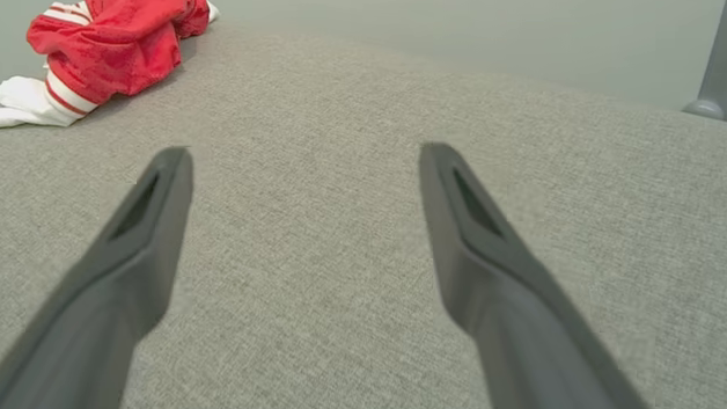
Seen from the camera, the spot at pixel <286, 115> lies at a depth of 37.9 centimetres.
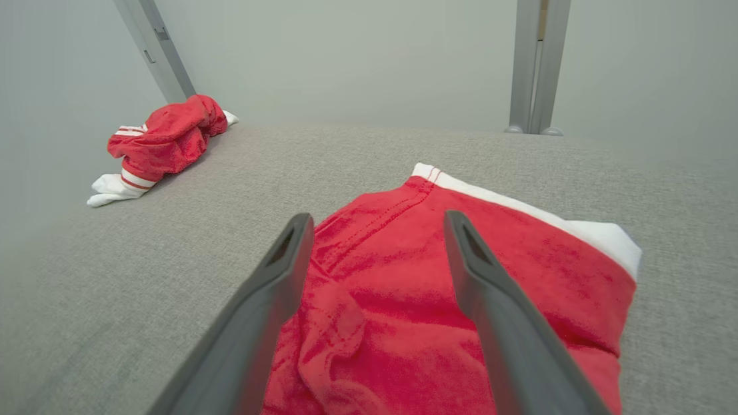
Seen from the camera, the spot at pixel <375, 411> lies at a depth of 12.0 centimetres.
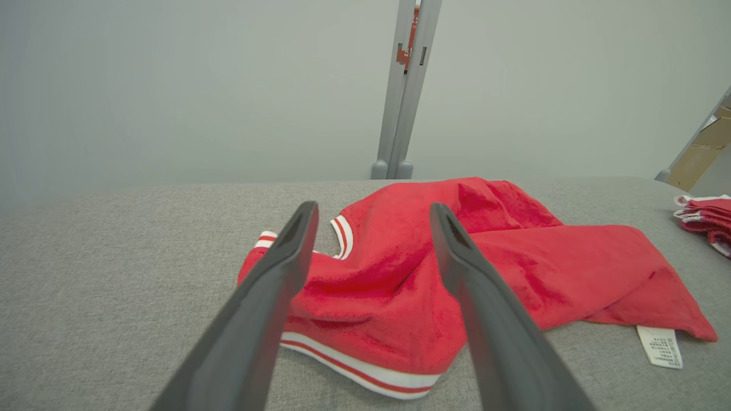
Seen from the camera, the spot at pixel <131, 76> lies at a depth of 48.8 centimetres.
